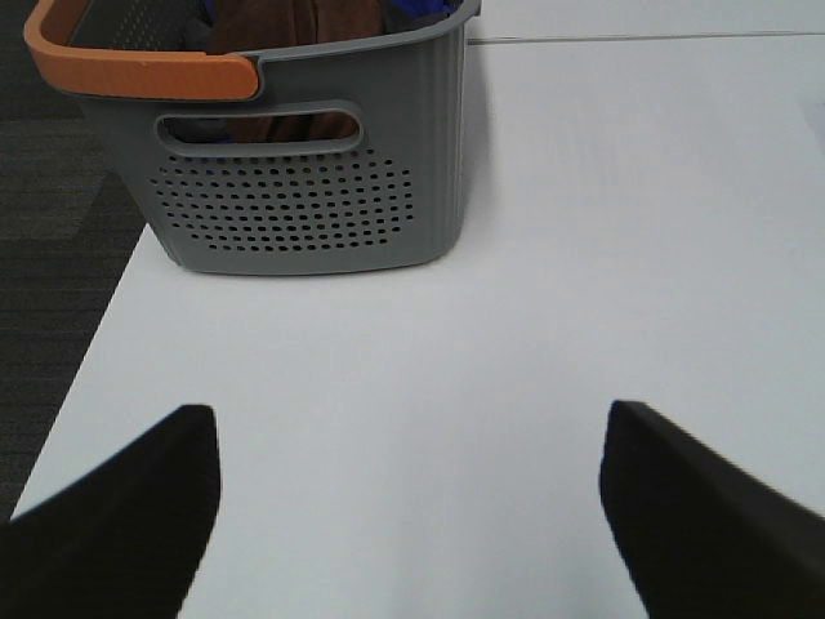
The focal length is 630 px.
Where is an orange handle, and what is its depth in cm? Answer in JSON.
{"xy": [135, 67], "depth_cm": 32.3}
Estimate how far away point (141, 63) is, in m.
0.321
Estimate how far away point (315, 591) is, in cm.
34.1
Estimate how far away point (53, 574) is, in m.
0.067
